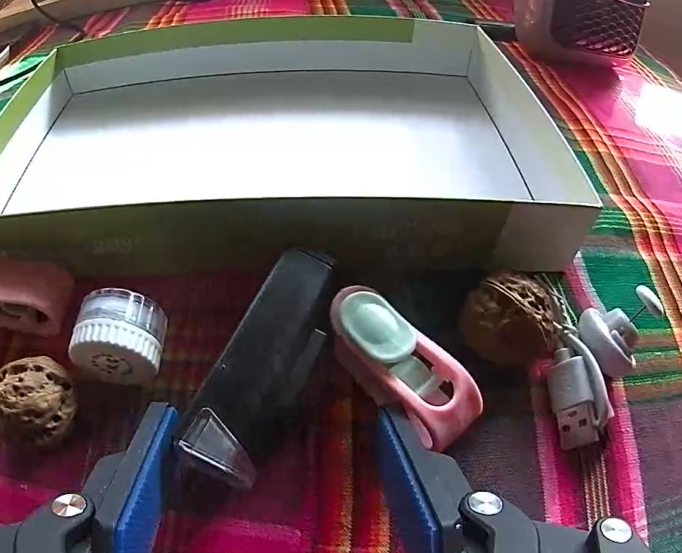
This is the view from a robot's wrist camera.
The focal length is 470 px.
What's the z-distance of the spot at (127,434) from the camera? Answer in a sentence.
Looking through the camera, the spot at (127,434) is about 119 mm away.

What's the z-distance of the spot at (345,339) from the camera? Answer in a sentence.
Looking through the camera, the spot at (345,339) is about 121 mm away.

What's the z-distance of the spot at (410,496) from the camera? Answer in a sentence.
Looking through the camera, the spot at (410,496) is about 84 mm away.

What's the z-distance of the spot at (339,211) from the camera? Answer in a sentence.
Looking through the camera, the spot at (339,211) is about 134 mm away.

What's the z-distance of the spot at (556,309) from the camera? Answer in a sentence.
Looking through the camera, the spot at (556,309) is about 139 mm away.

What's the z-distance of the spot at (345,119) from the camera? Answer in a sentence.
Looking through the camera, the spot at (345,119) is about 215 mm away.

